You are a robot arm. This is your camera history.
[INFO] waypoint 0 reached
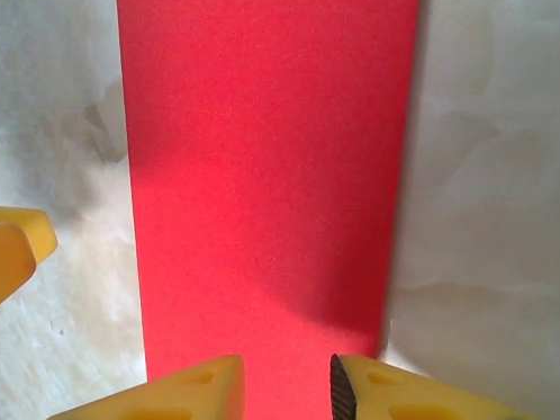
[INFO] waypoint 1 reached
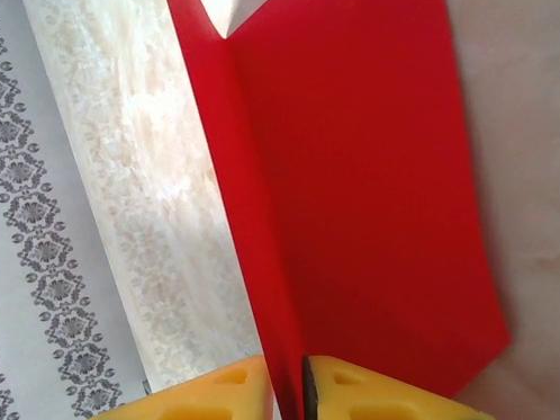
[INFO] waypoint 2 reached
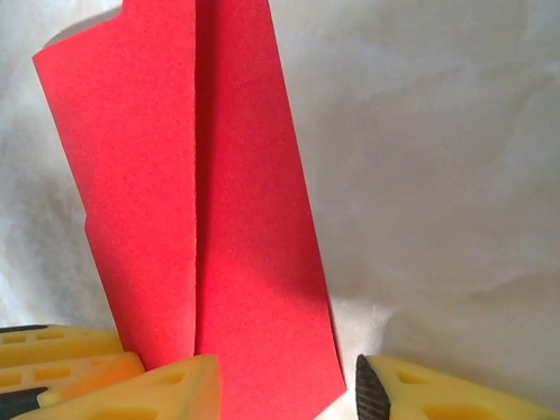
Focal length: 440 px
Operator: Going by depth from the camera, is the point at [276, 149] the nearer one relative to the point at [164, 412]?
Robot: no
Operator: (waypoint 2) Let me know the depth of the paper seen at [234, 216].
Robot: approx. 4 inches
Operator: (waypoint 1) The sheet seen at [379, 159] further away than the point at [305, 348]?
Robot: no
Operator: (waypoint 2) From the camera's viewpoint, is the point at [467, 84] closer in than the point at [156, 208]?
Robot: yes
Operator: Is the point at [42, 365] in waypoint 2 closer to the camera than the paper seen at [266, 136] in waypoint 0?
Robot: no
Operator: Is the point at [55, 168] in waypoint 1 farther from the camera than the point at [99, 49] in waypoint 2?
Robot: yes
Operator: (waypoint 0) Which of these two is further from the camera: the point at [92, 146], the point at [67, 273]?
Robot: the point at [67, 273]
